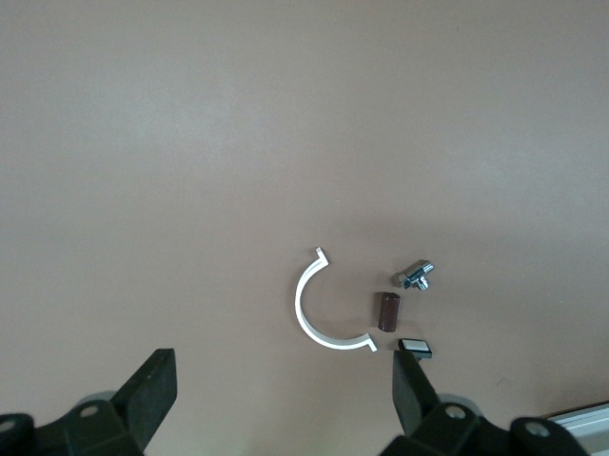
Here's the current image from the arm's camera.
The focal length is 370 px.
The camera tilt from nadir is 9°.
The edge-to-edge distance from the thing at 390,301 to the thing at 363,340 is 2.2 centimetres.
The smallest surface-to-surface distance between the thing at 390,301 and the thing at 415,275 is 1.6 centimetres.
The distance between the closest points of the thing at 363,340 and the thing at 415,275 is 9.4 centimetres.
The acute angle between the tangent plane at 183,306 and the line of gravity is 90°.
